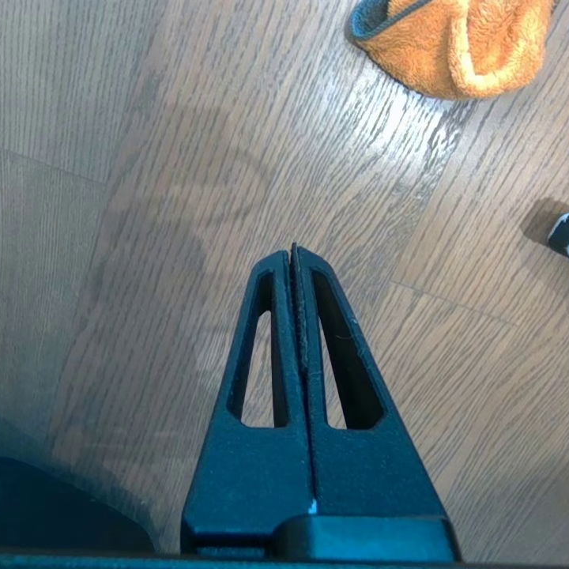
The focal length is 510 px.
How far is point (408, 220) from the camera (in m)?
0.415
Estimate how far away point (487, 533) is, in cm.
53.3
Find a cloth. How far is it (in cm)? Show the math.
Location: (452, 43)
Endpoints: (362, 50), (544, 50)
Span in pixels = 544 − 362 = 182 px
Real span ≈ 11.8 cm
Depth = focal length × real span ÷ span in pixels = 510 × 11.8 ÷ 182 = 33.1 cm
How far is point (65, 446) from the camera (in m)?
0.512
